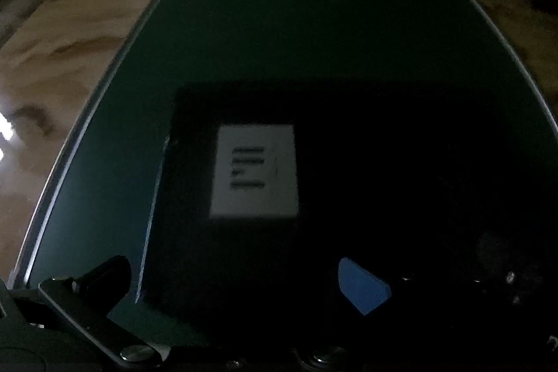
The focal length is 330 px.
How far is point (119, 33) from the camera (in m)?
0.437
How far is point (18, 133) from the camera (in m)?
0.347
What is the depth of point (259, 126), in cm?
21.2
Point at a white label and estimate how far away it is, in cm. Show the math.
Position in the image: (256, 157)
Edge pixels: (214, 171), (295, 171)
Span in the image = 295 - 214 = 81 px
Actual span: about 4.9 cm
Depth = focal length * actual span / span in the image = 330 * 4.9 / 81 = 20.0 cm
